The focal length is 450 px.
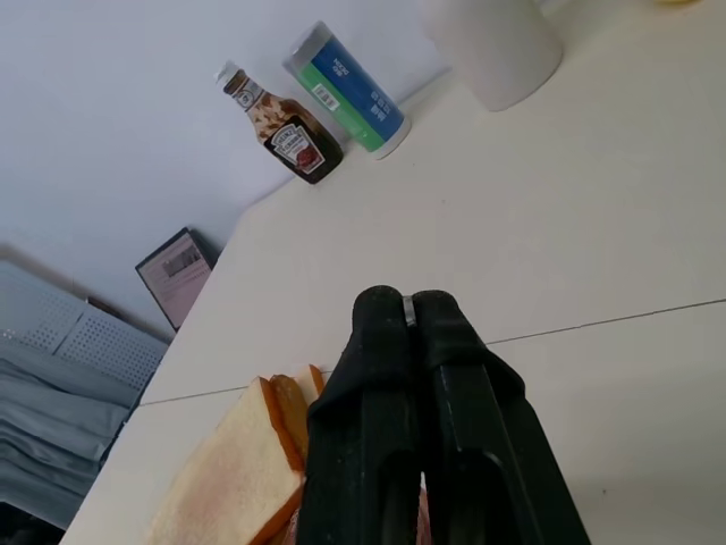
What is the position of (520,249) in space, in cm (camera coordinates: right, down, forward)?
(10.2, -1.6, 27.6)

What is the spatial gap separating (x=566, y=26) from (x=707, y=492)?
39.3cm

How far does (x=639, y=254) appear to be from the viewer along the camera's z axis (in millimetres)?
215

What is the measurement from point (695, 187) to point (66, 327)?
1571 mm

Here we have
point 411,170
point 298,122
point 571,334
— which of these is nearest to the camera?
point 571,334

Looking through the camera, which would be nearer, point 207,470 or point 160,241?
point 207,470

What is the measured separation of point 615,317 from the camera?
20.5 centimetres

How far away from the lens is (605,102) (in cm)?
29.8

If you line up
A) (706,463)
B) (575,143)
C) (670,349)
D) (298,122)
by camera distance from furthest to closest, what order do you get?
(298,122), (575,143), (670,349), (706,463)

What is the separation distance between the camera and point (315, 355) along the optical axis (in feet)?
1.227

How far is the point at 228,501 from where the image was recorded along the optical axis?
0.266 meters

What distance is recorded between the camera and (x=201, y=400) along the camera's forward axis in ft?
1.622

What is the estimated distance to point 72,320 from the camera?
1377mm

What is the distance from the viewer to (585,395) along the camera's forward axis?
7.63 inches

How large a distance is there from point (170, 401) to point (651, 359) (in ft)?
1.754

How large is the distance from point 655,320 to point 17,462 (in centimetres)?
147.5

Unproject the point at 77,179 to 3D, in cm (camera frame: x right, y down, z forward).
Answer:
(-59.1, -20.2, 94.0)

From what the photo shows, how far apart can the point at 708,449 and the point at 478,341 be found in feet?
0.456

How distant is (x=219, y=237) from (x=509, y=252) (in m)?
0.798

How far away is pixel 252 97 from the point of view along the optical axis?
1.893 ft

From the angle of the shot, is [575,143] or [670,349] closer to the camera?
[670,349]

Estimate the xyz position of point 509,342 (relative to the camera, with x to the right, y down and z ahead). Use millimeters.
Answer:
(84, 37, 240)

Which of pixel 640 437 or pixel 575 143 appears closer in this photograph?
pixel 640 437
